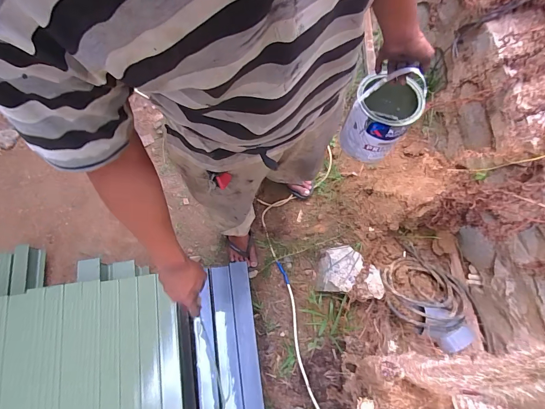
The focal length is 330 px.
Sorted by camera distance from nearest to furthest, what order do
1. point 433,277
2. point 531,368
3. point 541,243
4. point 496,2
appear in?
point 531,368, point 541,243, point 496,2, point 433,277

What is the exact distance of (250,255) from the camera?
1.292 meters

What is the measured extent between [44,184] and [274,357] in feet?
4.120

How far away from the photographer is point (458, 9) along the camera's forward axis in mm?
1229

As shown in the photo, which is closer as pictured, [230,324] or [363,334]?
[230,324]

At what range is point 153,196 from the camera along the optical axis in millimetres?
483

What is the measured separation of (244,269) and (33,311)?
0.674m

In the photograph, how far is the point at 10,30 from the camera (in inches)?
7.26

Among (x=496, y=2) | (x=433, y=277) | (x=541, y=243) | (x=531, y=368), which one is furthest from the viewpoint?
(x=433, y=277)

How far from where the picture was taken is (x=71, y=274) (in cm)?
128.9

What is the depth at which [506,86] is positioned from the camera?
1.042 metres

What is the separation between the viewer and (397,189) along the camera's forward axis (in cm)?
124.0

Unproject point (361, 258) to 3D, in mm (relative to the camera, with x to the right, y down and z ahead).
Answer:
(321, 198, 1234)

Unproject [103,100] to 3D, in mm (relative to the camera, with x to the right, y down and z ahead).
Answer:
(-159, -97, 296)

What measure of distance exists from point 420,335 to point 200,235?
0.885 m

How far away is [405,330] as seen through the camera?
118.7 cm

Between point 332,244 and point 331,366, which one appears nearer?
point 331,366

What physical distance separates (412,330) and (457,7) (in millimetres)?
1158

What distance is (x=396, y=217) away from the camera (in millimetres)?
1236

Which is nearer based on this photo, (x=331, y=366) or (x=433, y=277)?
(x=331, y=366)

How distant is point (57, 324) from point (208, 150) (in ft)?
2.735

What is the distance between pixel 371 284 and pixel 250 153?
78.8cm

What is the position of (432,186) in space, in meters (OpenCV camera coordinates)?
(0.574, -0.067, 1.232)
